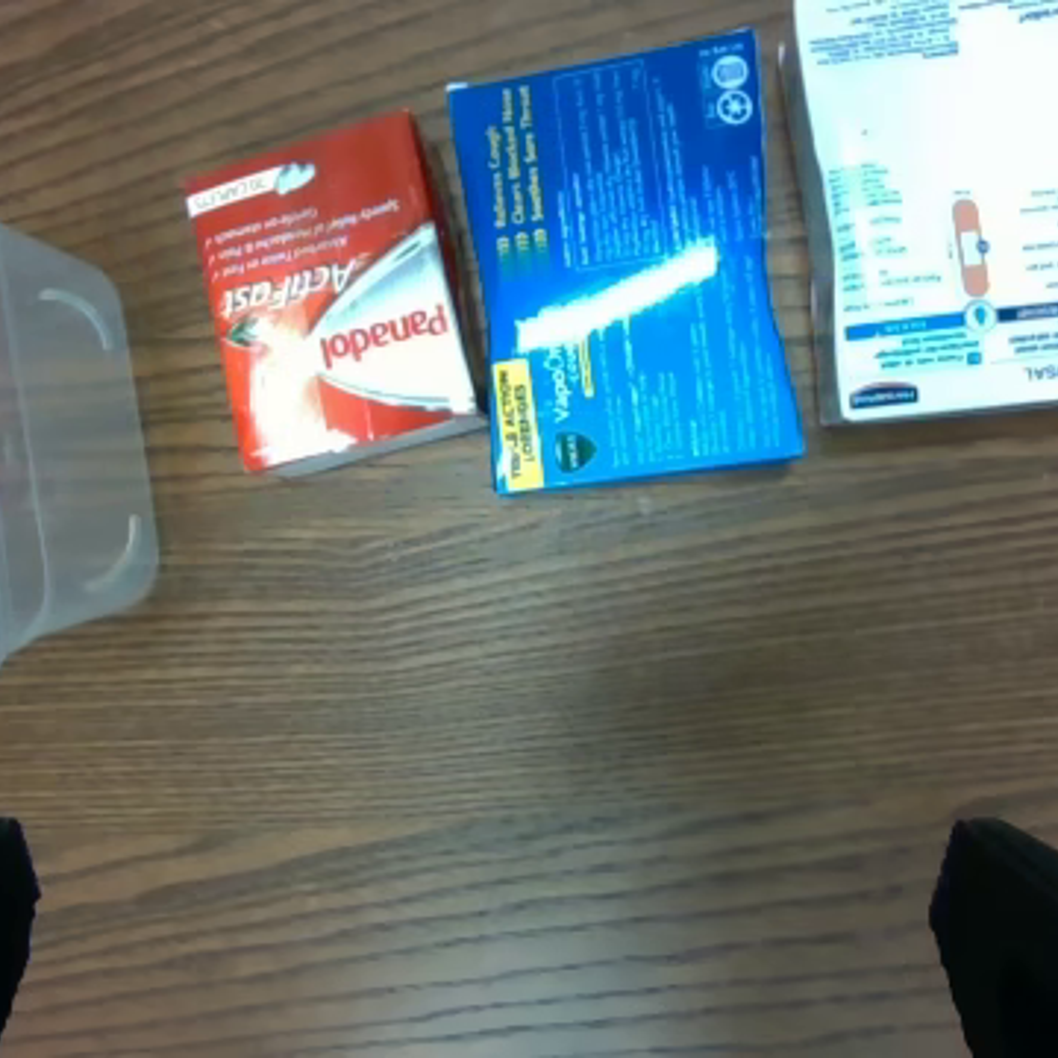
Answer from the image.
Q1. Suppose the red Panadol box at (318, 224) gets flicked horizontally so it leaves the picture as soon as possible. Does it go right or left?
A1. Left

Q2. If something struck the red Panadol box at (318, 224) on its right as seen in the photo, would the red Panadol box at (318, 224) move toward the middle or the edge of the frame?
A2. The edge

